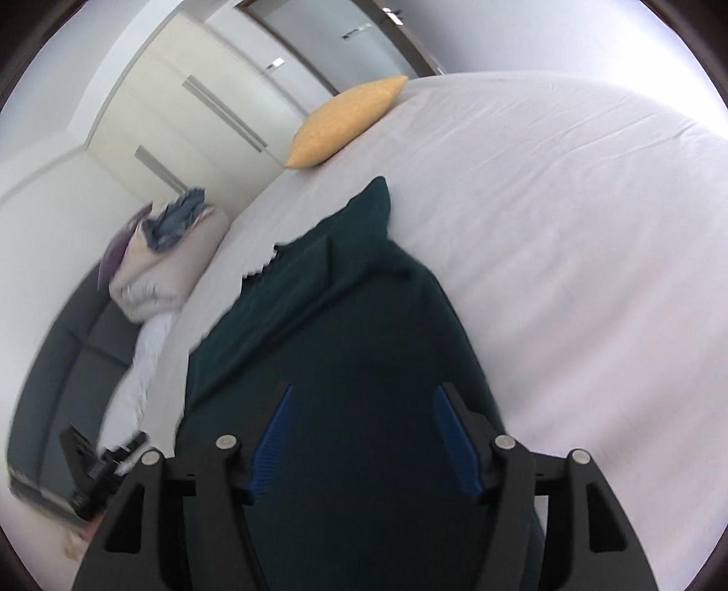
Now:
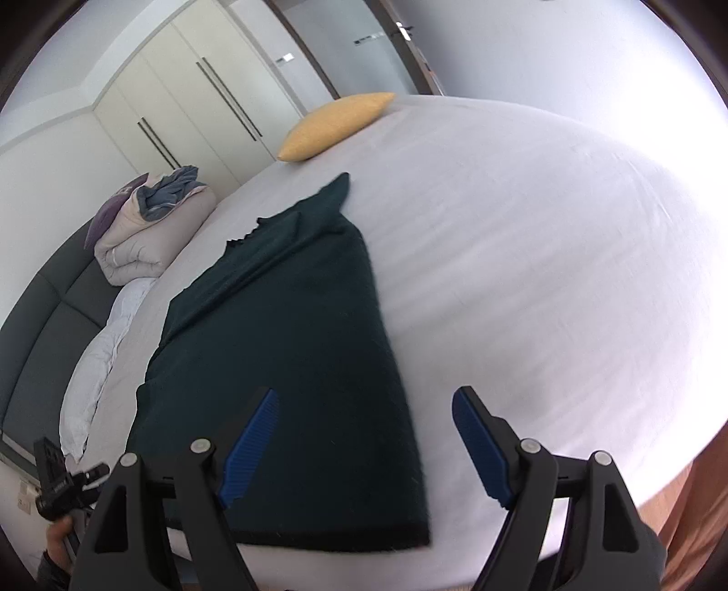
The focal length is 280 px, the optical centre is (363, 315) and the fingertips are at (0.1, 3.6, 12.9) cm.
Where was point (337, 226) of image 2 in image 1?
[395, 265]
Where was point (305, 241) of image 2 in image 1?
[346, 286]
